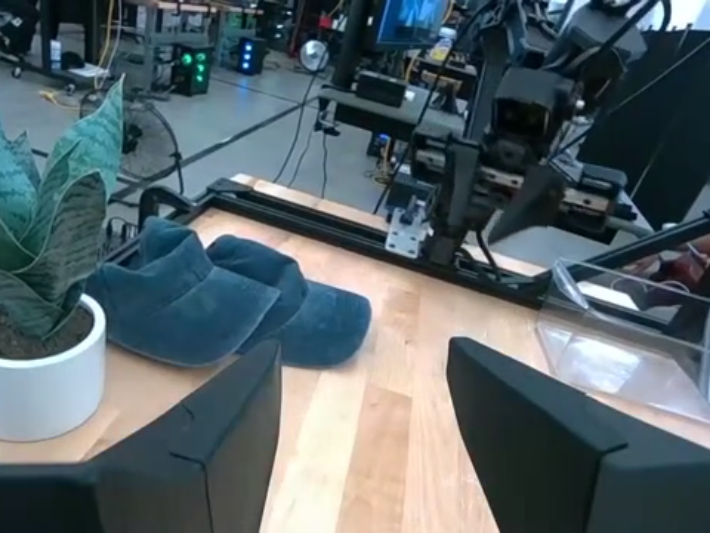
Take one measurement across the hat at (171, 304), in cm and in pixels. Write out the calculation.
Real span: about 11.6 cm
Edges: (138, 352), (206, 255)
Span in the image = sqrt((206 - 138)^2 + (352 - 255)^2) = 118 px
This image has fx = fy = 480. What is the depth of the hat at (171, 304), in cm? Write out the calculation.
Distance from the camera = focal length * real span / span in the image = 480 * 11.6 / 118 = 47.2 cm
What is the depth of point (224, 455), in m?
0.065
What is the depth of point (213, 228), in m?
0.696
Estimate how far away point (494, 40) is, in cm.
65.5
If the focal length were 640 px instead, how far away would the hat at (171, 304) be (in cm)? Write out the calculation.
Distance from the camera = focal length * real span / span in the image = 640 * 11.6 / 118 = 62.9 cm
